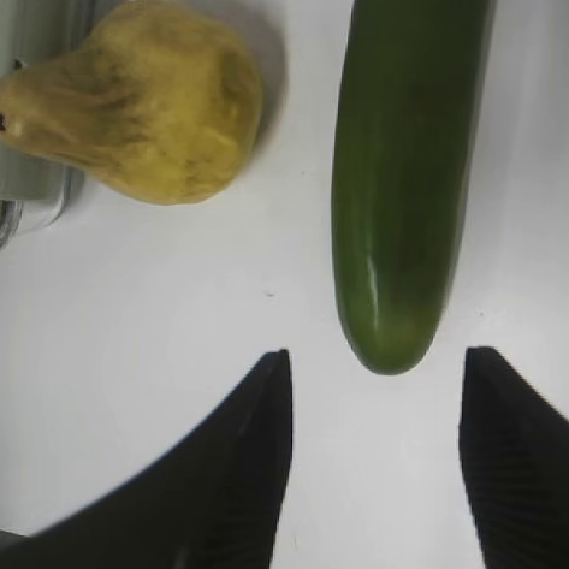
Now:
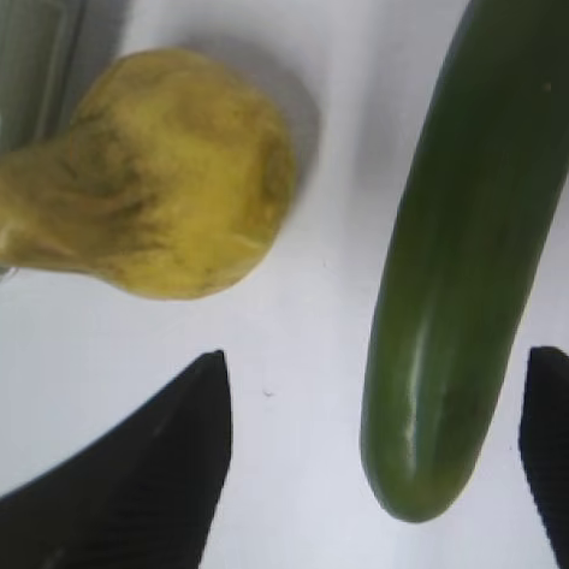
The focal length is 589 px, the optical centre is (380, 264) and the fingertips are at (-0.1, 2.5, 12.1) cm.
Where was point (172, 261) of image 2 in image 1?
[157, 153]
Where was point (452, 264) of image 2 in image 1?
[386, 127]
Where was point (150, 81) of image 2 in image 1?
[131, 14]
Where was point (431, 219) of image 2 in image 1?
[363, 93]
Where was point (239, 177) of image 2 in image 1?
[202, 77]
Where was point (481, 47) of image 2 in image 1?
out of view
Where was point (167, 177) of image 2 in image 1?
[144, 80]
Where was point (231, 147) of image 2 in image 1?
[193, 55]
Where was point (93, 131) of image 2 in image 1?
[85, 50]
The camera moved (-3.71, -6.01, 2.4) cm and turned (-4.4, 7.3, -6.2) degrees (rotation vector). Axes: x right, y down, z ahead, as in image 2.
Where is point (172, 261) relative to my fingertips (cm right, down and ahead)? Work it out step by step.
Match in image 1: (157, 153)
Lens distortion: small
Without the rotation = (157, 153) rotated by (4.4, -7.3, 6.2) degrees = (78, 68)
Shift in y = 68 - 261 = -193 px
Pixels from centre = 68 - 264 = -196 px
Depth = (focal length · move down - pixels from centre · move ahead) / shift = (589 · (-6.01) - (-196) · 2.4) / (-193) = (-3539.89 - (-470.4)) / (-193) = -3069.49 / (-193) = 15.9 cm
Right of the camera = (x - centre x) · depth / focal length = (172 - 380) · 15.9 / 589 = -5.6 cm
Down from the camera = (y - centre y) · depth / focal length = (261 - 264) · 15.9 / 589 = -0.1 cm
Offset = (right, down, depth) - fingertips = (-5.6, -0.1, 15.9) - (-0.1, 2.5, 12.1) = (-5.5, -2.6, 3.8) cm
Between the fingers? no
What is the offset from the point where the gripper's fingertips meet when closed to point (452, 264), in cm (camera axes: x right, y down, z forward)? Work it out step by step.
Match in image 1: (386, 127)
Lens distortion: small
Without the rotation = (386, 127) rotated by (4.4, -7.3, 6.2) degrees = (328, 75)
Shift in y = 75 - 264 = -189 px
Pixels from centre = 75 - 264 = -189 px
Depth = (focal length · move down - pixels from centre · move ahead) / shift = (589 · (-6.01) - (-189) · 2.4) / (-189) = (-3539.89 - (-453.6)) / (-189) = -3086.29 / (-189) = 16.3 cm
Right of the camera = (x - centre x) · depth / focal length = (452 - 380) · 16.3 / 589 = 2.0 cm
Down from the camera = (y - centre y) · depth / focal length = (264 - 264) · 16.3 / 589 = 0.0 cm
Offset = (right, down, depth) - fingertips = (2.0, 0.0, 16.3) - (-0.1, 2.5, 12.1) = (2.1, -2.5, 4.2) cm
Between the fingers? no
